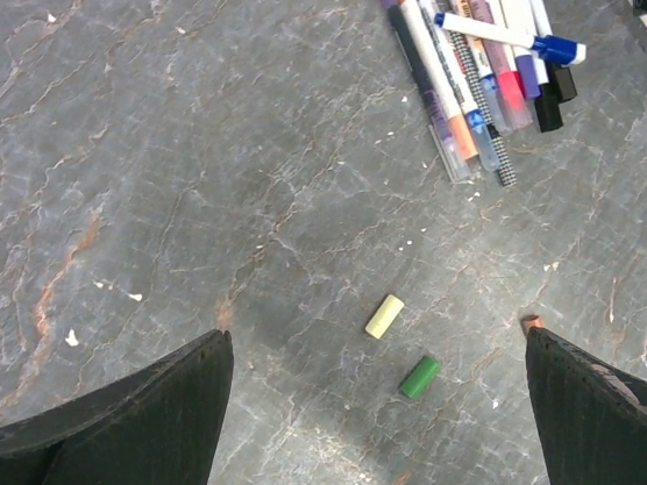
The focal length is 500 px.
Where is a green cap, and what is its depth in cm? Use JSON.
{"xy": [414, 384], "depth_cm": 34.4}
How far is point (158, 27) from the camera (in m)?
0.329
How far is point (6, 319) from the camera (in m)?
0.314
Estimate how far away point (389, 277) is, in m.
0.352
